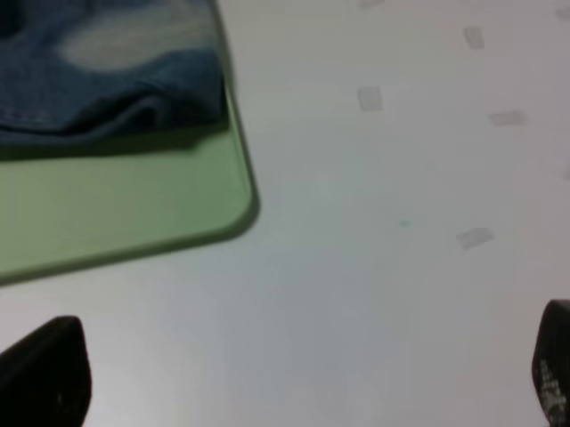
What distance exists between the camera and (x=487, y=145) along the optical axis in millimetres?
325

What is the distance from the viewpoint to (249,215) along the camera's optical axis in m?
0.307

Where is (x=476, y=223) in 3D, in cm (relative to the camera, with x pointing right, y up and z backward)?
(10.7, -0.8, -30.1)

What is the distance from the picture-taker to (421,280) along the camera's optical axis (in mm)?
285

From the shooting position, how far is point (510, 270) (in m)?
0.287

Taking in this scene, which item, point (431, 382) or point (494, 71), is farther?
point (494, 71)

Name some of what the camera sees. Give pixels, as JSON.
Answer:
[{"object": "denim", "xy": [108, 63]}]

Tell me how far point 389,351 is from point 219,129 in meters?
0.166

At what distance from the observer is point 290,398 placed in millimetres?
257

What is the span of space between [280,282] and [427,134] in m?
0.130

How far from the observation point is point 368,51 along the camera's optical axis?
0.368 metres

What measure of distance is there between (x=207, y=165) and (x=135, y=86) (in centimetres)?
6.0

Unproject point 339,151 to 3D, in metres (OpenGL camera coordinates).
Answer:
(0.034, 0.035, -0.327)

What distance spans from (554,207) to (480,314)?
8.0cm

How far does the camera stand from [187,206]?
0.311 m

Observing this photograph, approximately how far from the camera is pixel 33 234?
0.995 feet
